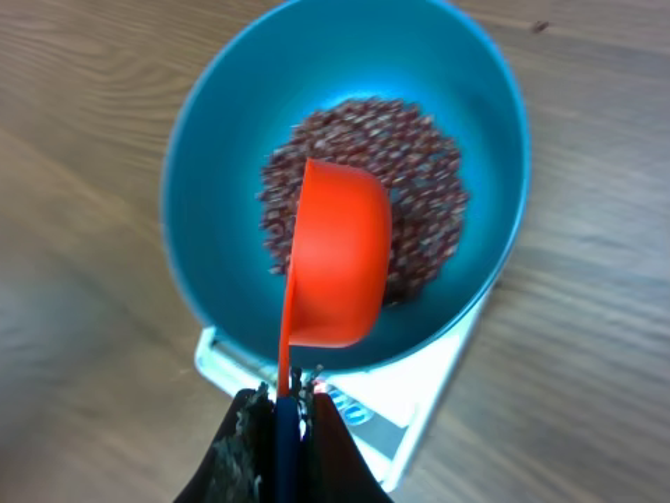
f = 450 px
pixel <346, 436> depth from viewpoint (centimetres): 7.5
greater camera distance (pixel <106, 305>, pixel <637, 468>): pixel <106, 305>
distance from camera to pixel <416, 433> (centimetres): 24.4
pixel <416, 123> camera depth (centimetres): 23.5
spatial distance pixel <416, 433> to pixel <637, 468> (centimetres): 10.1
pixel <645, 20> range from camera (centimetres): 24.3
pixel <464, 474> depth value (centimetres): 25.1
